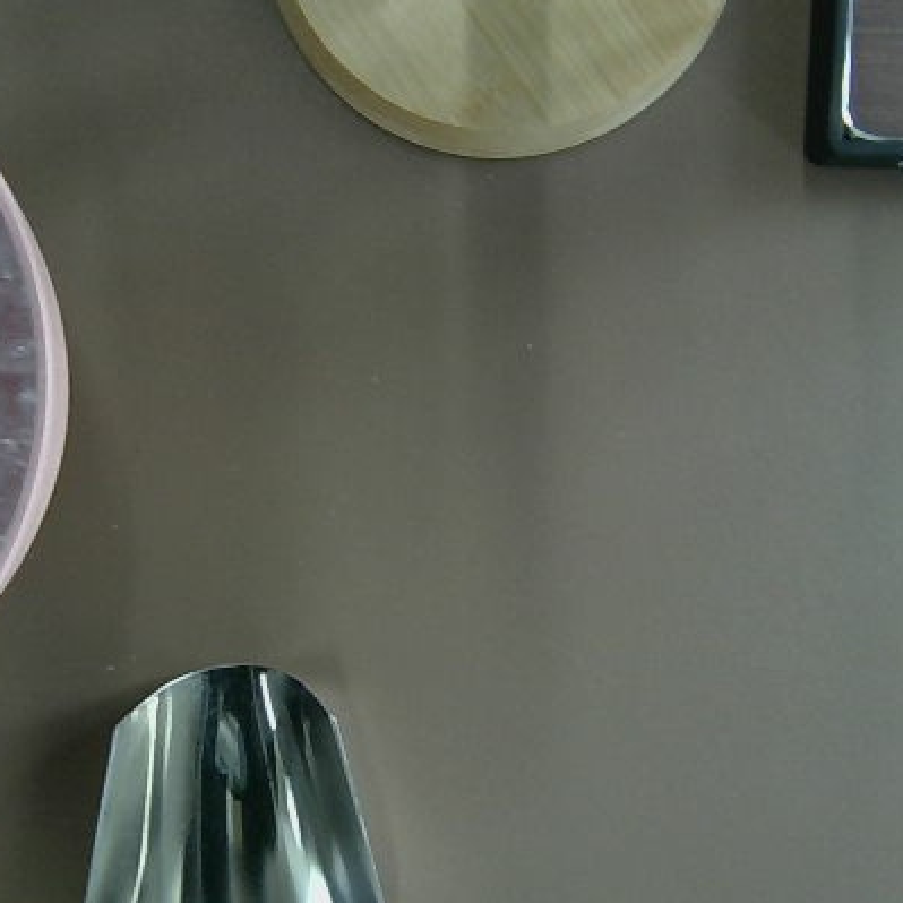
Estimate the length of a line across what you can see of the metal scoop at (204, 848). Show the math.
True size ~ 8.4 cm
Opposite edges: (93, 848), (367, 848)
Size in the image = 367 - 93 = 274 px
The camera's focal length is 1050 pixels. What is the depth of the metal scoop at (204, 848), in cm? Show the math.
Distance = focal length * true size / size in the image = 1050 * 8.4 / 274 = 32.2 cm
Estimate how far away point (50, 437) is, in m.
0.257
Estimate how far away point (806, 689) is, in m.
0.345
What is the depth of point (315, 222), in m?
0.344
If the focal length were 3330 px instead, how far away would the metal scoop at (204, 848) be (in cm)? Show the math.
Distance = focal length * true size / size in the image = 3330 * 8.4 / 274 = 102.1 cm
